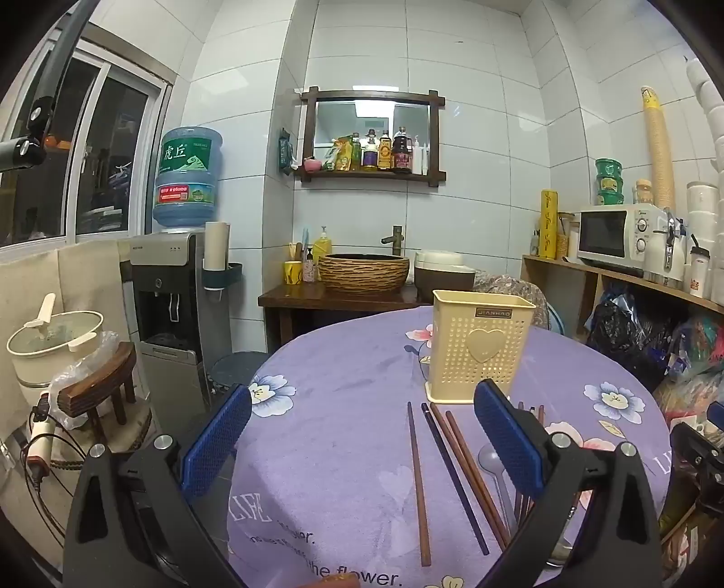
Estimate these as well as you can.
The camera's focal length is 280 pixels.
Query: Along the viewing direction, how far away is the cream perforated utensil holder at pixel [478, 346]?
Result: roughly 13.7 inches
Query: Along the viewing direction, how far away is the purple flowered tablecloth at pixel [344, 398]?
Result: roughly 15.1 inches
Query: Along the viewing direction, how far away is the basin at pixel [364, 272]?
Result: roughly 39.7 inches
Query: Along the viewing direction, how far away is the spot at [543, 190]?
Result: roughly 44.3 inches
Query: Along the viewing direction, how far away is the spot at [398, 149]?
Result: roughly 46.9 inches
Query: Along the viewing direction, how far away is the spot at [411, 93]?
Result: roughly 45.5 inches
